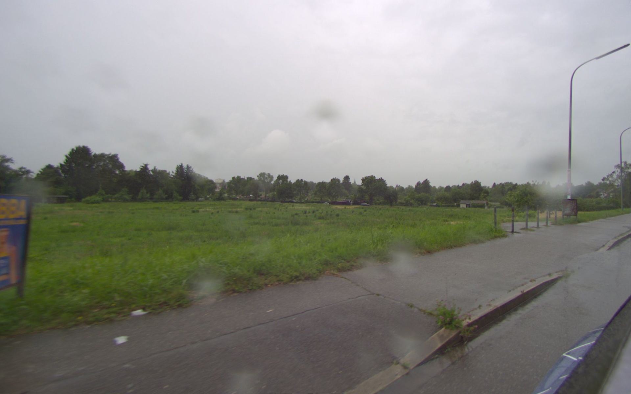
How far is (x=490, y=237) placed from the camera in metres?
9.87

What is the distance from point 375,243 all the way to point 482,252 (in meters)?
2.75

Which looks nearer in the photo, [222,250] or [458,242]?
[458,242]

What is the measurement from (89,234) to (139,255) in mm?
12748

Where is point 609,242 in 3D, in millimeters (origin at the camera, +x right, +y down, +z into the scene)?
(9491, 1504, 10377)

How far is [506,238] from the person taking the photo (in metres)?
10.2

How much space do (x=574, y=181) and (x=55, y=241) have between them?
33455mm

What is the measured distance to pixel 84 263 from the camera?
52.3 feet

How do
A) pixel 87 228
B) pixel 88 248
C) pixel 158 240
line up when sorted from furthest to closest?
pixel 87 228 > pixel 158 240 > pixel 88 248

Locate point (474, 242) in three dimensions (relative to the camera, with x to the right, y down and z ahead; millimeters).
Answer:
(4478, 1303, 8958)

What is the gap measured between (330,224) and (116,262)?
3011cm

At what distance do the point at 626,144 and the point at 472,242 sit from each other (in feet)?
121

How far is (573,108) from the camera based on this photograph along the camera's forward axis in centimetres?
1805

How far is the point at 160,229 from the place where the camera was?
109ft

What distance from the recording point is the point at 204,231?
105 ft

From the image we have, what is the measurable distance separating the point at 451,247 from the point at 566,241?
5.03 m

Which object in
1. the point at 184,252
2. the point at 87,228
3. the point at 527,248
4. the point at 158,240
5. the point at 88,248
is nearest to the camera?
the point at 527,248

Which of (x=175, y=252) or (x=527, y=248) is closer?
(x=527, y=248)

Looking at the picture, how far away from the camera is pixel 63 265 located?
49.3 feet

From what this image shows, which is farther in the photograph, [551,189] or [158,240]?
[551,189]

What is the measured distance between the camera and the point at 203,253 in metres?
19.0

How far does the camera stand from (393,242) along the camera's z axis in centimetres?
743

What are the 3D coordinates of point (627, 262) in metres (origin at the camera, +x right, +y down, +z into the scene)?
(7.37, 1.55, 7.59)
